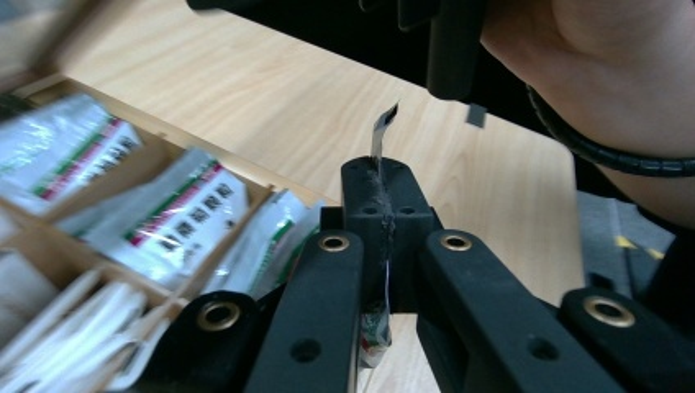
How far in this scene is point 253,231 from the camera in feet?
0.537

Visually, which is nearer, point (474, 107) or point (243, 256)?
point (243, 256)

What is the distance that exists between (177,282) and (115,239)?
0.030 metres

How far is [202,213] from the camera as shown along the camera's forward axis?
169 mm

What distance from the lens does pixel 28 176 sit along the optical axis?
0.161 metres

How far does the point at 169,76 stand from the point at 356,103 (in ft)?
0.629

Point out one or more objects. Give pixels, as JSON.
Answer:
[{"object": "thin sachet", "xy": [382, 130]}]

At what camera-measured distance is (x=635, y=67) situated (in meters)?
0.148

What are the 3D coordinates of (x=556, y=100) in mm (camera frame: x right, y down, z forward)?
(107, -49, 180)

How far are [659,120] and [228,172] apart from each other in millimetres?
210

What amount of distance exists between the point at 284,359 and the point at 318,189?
0.248 metres

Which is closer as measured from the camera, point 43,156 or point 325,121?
point 43,156

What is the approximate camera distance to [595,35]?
0.138 meters

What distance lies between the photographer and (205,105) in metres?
0.335

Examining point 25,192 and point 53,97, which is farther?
point 53,97

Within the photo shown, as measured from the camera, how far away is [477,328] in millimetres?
52

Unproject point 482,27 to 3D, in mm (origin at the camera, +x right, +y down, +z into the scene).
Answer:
(63, -79, 165)

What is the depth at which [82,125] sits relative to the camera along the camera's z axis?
0.186m
